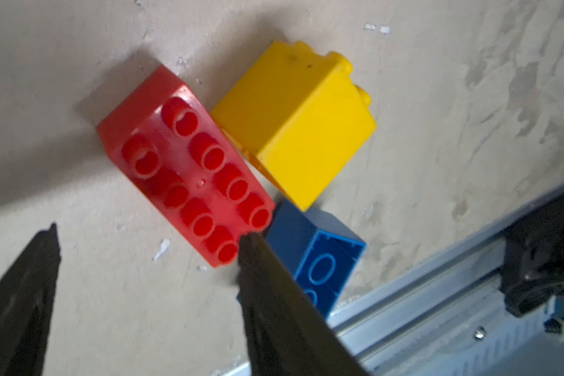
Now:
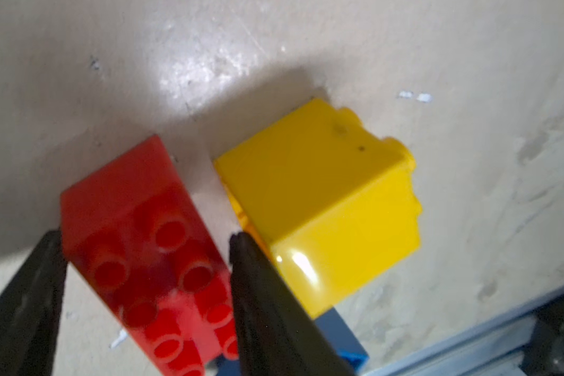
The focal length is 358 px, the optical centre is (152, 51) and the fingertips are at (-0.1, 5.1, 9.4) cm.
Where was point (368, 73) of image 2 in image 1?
[340, 9]
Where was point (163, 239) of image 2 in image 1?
[183, 129]
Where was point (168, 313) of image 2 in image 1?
[197, 196]
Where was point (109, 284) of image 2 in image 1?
[147, 172]
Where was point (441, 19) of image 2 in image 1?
out of view
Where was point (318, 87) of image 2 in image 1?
[303, 20]
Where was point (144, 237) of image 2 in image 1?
[169, 131]
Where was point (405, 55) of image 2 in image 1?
out of view
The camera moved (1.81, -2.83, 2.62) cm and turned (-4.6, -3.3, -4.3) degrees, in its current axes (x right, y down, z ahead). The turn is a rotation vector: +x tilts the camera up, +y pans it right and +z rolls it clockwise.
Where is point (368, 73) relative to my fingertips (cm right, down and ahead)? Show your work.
Same point in image 1: (340, 9)
Lens distortion: small
Corrected for the turn = (340, 9) rotated by (4.6, 3.3, 4.3) degrees = (373, -7)
Disparity in y = -7 − 73 = -80 px
Pixels from centre = -7 − 51 = -58 px
Depth = (focal length × move down − pixels from centre × move ahead) ÷ disparity = (358 × (-2.83) − (-58) × 2.62) ÷ (-80) = (-1013.14 − (-151.96)) ÷ (-80) = -861.18 ÷ (-80) = 10.8 cm
Right of the camera = (x − centre x) × depth ÷ focal length = (368 − 152) × 10.8 ÷ 358 = 6.5 cm
Down from the camera = (y − centre y) × depth ÷ focal length = (73 − 51) × 10.8 ÷ 358 = 0.7 cm
From the fingertips = (right, down, depth) − fingertips = (6.5, 0.7, 10.8) − (-0.1, 5.1, 9.4) = (6.6, -4.4, 1.4) cm
If I closed now, would that point be between the fingertips? no
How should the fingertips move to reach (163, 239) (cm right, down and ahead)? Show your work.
Same point in image 1: (183, 129)
Lens distortion: small
Corrected for the turn = (183, 129) rotated by (4.6, 3.3, 4.3) degrees = (198, 103)
Disparity in y = 103 − 239 = -136 px
Pixels from centre = 103 − 51 = 52 px
Depth = (focal length × move down − pixels from centre × move ahead) ÷ disparity = (358 × (-2.83) − 52 × 2.62) ÷ (-136) = (-1013.14 − 136.24) ÷ (-136) = -1149.38 ÷ (-136) = 8.5 cm
Right of the camera ≈ 0.3 cm
Down from the camera ≈ 4.2 cm
From the fingertips = (right, down, depth) − fingertips = (0.3, 4.2, 8.5) − (-0.1, 5.1, 9.4) = (0.4, -0.9, -0.9) cm
If I closed now, would that point be between the fingertips? maybe
